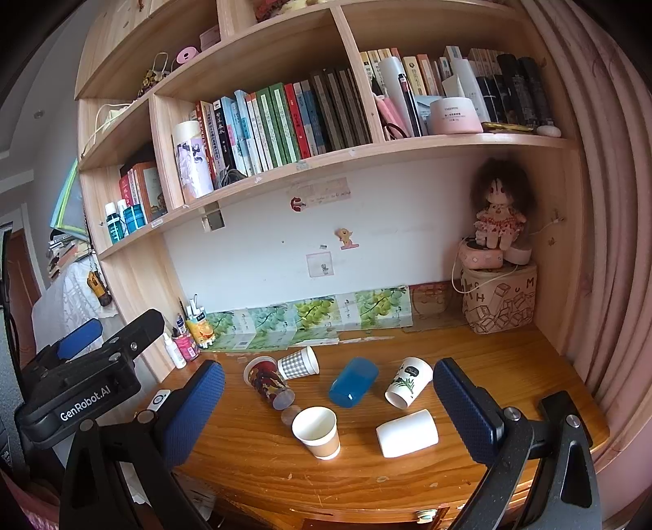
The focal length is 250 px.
The red cup @ (269, 383) and the blue cup @ (353, 381) are 178 mm apart.
The white cup @ (408, 432) lies at roughly 328 mm from the camera.
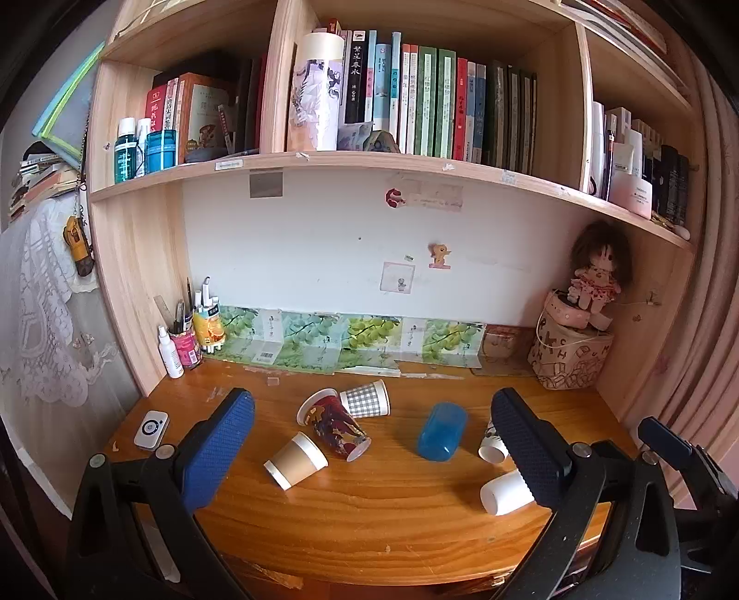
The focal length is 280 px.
The blue plastic cup @ (443, 430) and the spot at (488, 417) are 158 mm apart.
The wooden desk @ (393, 521) lies at roughly 333 mm from the camera.
